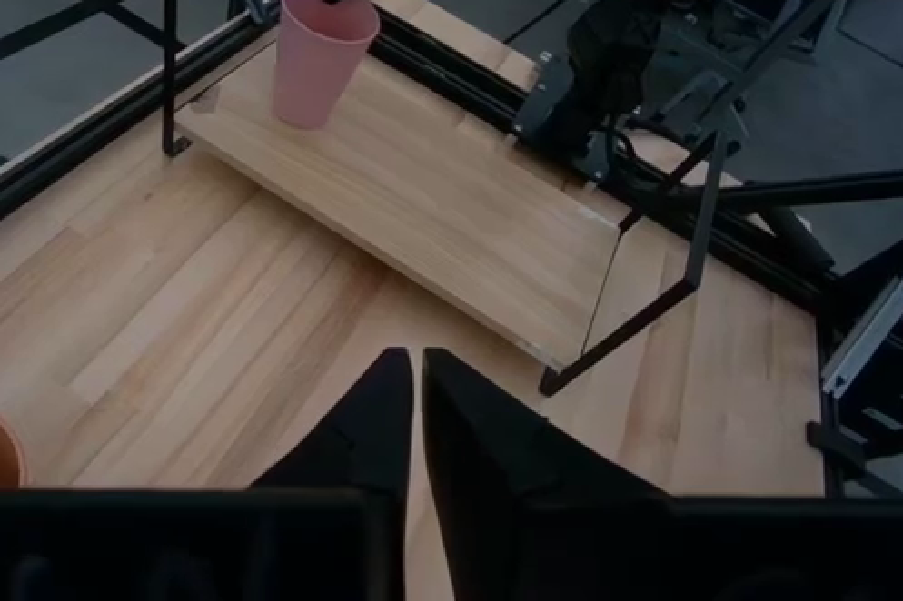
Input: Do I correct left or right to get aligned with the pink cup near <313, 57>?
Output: left
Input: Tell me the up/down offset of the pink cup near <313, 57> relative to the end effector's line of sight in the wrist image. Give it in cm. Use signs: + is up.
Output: +6.3
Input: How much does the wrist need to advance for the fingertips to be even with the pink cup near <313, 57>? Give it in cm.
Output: 40.6
